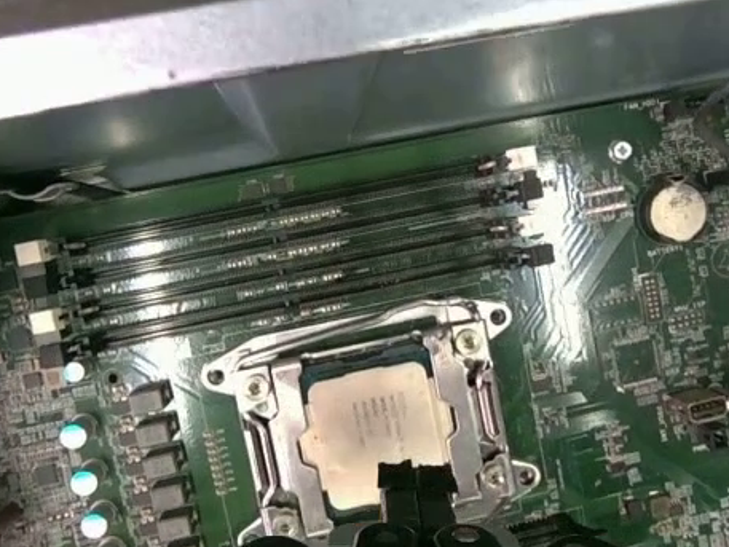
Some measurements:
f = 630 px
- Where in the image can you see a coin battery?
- (x=673, y=204)
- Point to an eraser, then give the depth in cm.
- I can't answer that: there isn't an eraser in the photo.
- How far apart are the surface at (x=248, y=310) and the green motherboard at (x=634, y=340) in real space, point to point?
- approx. 13.3 cm
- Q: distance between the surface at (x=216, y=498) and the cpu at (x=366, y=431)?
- approx. 5.5 cm
